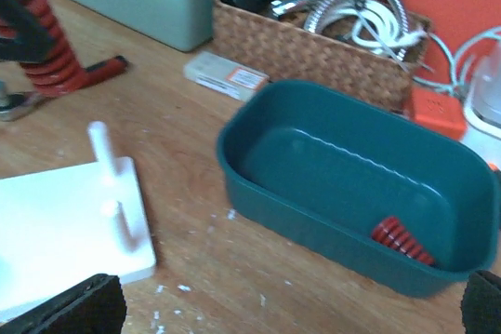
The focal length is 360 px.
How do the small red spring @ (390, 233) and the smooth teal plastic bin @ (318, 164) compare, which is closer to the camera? the small red spring
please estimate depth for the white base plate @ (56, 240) about 27.5 cm
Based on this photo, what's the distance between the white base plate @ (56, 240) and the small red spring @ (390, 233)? about 27.1 cm
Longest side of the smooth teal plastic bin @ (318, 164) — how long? about 24.2 cm
